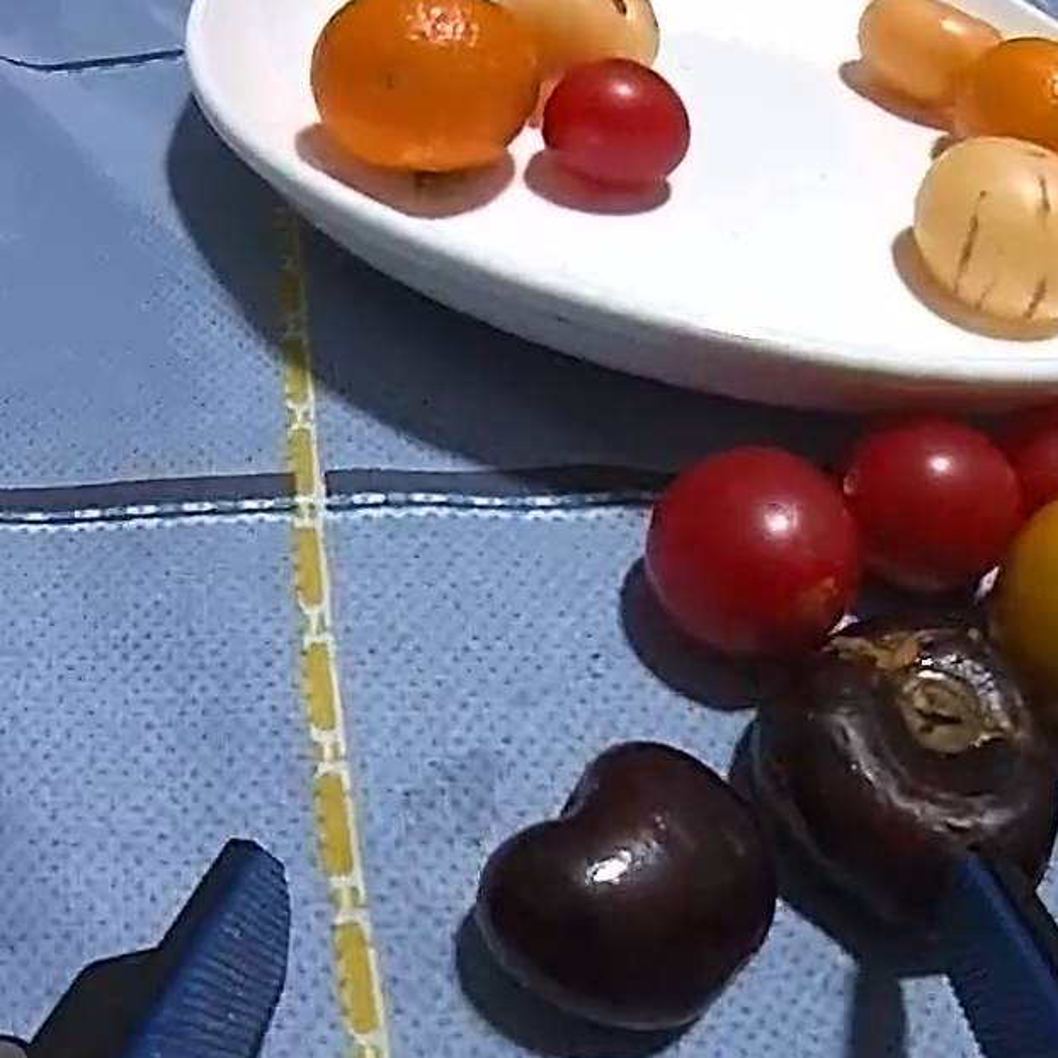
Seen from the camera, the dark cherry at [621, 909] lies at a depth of 105 mm.
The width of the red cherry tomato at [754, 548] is 30 mm.
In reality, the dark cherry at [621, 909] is 32 mm wide.
